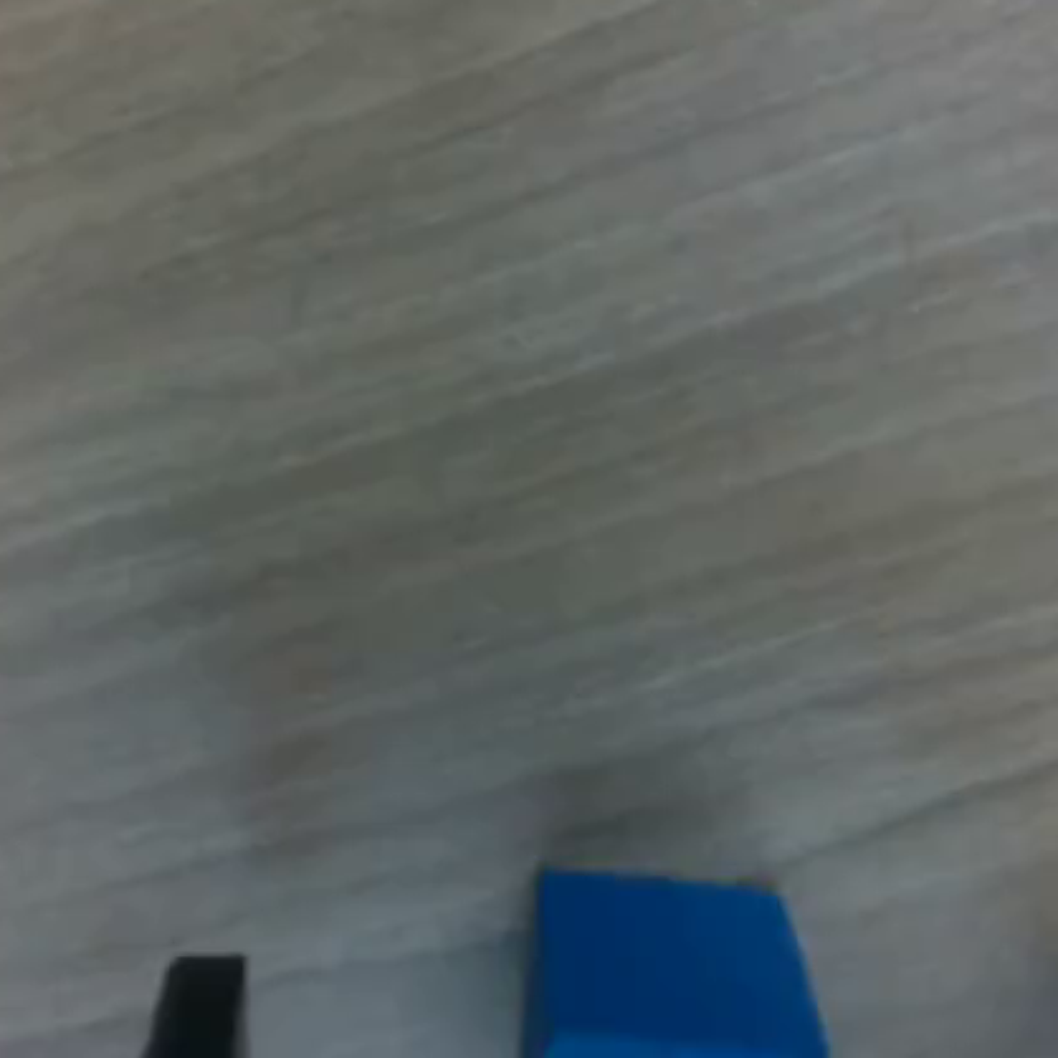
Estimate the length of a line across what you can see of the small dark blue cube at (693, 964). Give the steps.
True size ≈ 2.5 cm
Edge pixels: (535, 964), (803, 964)
Size in the image = 803 - 535 = 268 px
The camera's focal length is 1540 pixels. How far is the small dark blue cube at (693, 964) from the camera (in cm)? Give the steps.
Depth = focal length × true size / size in the image = 1540 × 2.5 / 268 = 14.4 cm
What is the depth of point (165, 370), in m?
0.150
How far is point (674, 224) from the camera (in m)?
0.142
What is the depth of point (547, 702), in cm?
15.7
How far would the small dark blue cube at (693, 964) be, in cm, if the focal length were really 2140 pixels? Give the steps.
Depth = focal length × true size / size in the image = 2140 × 2.5 / 268 = 20.0 cm
